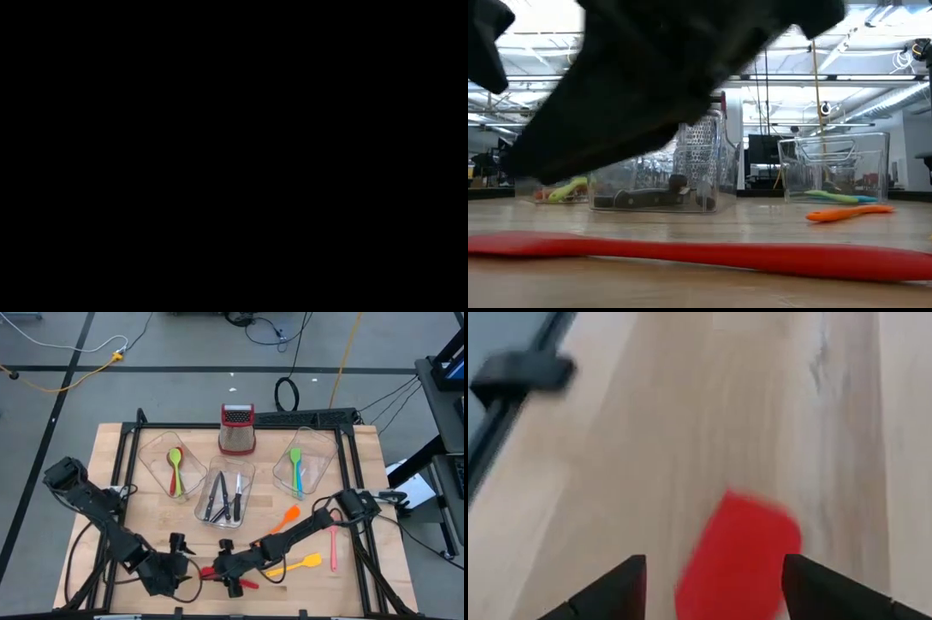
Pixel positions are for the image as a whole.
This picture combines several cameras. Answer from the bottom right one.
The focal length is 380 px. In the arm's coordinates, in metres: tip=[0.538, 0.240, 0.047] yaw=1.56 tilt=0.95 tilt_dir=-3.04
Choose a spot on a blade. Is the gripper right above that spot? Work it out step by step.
Blade: pixel (739, 572)
Where the gripper would land: (720, 604)
Error right in the image ~ 0.007 m
Error up in the image ~ 0.012 m
Image right, in the arm's axes = (cos(yaw), sin(yaw)) = (cos(1.56), sin(1.56)) = (0.011, 1.000)
Image up, in the arm's axes = (-sin(yaw), cos(yaw)) = (-1.000, 0.011)
Move = error right * image right + error up * image up = 0.007 * (0.011, 1.000) + 0.012 * (-1.000, 0.011) = (-0.012, 0.007) m
Target = tip + move = (0.538, 0.240) + (-0.012, 0.007) = (0.526, 0.247) m
Length of the move = sqrt((-0.012)**2 + 0.007**2) = 0.014 m
Lined up (within 0.02 m)? 0.014 < 0.02, so yes
